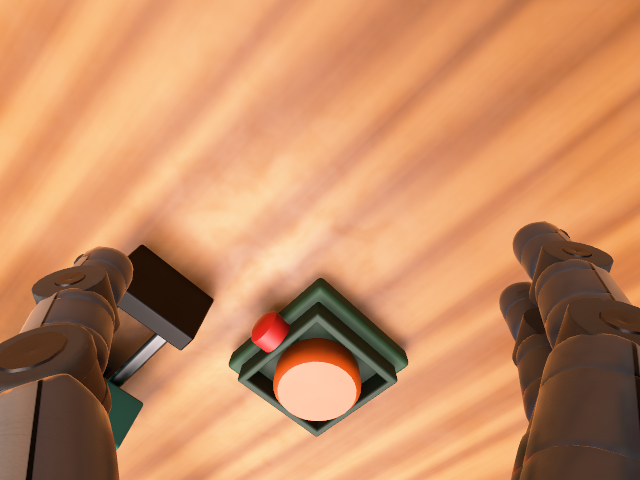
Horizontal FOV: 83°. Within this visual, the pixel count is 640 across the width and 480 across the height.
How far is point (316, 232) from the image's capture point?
0.871ft

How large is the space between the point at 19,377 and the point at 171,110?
203mm

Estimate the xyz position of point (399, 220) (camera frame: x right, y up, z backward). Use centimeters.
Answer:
(5.7, 1.4, -26.1)

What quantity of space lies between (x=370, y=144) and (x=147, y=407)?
31.2 cm

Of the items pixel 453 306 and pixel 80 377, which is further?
pixel 453 306

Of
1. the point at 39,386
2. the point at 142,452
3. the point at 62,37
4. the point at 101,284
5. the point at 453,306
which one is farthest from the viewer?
the point at 142,452

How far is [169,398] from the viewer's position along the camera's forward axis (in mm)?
334

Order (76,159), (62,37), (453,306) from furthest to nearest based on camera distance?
(453,306), (76,159), (62,37)

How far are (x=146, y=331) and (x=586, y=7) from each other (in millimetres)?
379

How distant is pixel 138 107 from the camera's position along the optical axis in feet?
0.765

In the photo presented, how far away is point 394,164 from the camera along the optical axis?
0.803 feet

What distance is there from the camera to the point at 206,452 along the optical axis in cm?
36.3

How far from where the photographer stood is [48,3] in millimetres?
211

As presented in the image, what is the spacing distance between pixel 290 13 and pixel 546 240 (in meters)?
0.189

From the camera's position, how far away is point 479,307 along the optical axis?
0.946 ft

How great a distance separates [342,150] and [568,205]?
6.47 inches

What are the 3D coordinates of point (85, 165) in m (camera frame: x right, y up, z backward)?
(-0.162, 0.051, -0.249)

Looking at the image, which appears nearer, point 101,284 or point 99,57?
point 101,284

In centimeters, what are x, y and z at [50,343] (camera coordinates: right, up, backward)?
(-5.7, -2.2, -7.6)

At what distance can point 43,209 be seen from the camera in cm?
26.3

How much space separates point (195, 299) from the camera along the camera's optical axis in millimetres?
272

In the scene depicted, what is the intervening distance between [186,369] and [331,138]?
236mm

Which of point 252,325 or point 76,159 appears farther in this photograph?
point 252,325
